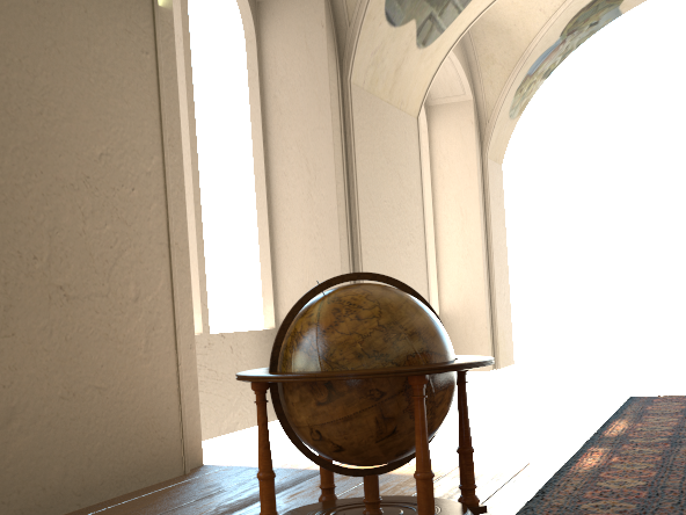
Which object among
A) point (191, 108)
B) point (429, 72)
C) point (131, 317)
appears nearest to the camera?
point (131, 317)

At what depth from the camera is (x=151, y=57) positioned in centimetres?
855

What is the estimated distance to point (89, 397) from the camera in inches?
286

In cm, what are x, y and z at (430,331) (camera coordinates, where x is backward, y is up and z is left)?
(-487, -35, -41)

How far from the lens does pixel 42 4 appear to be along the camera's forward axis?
7197mm

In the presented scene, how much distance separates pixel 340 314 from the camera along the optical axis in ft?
15.8

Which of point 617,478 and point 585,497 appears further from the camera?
point 617,478

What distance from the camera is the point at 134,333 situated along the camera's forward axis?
7.92m

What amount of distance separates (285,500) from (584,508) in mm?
2047

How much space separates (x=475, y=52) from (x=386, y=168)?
20.7ft

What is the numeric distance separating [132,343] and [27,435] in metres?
1.46

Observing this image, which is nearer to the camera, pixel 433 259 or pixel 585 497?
pixel 585 497

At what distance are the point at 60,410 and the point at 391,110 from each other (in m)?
8.84

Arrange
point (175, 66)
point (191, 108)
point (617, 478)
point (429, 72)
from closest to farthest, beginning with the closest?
1. point (617, 478)
2. point (175, 66)
3. point (191, 108)
4. point (429, 72)

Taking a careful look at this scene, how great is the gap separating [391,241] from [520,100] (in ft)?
26.4

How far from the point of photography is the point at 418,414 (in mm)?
4571

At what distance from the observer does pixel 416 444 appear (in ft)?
15.0

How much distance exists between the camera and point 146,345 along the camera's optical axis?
8.06m

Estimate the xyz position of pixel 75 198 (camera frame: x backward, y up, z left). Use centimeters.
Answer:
(-734, 42, 192)

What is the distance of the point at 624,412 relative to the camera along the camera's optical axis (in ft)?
35.9

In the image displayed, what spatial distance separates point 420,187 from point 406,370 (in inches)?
454

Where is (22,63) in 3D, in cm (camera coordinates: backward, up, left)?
(-692, 130, 215)

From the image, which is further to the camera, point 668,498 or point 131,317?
point 131,317
